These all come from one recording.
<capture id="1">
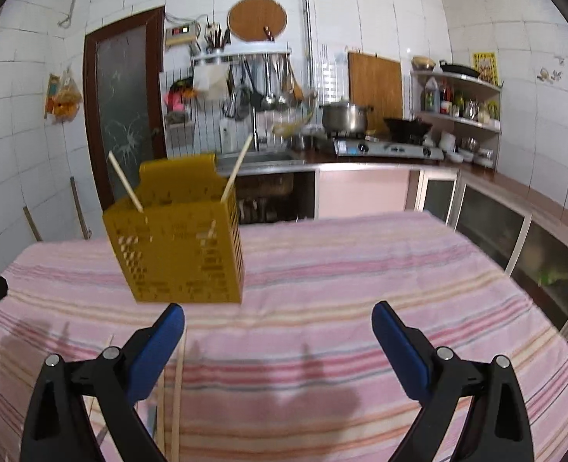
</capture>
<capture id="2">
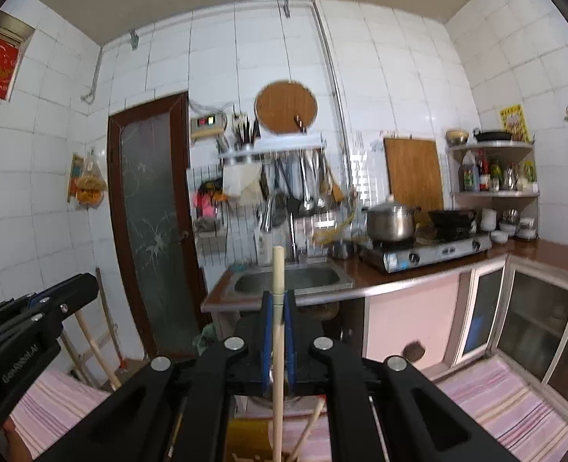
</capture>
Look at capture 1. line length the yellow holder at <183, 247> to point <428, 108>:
183.4 centimeters
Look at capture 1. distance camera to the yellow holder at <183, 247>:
23.6 centimeters
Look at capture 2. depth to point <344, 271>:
107.2 centimeters
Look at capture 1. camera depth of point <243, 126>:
132.5 centimeters
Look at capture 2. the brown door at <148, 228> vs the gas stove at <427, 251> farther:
the brown door
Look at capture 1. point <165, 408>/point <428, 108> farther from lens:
point <428, 108>
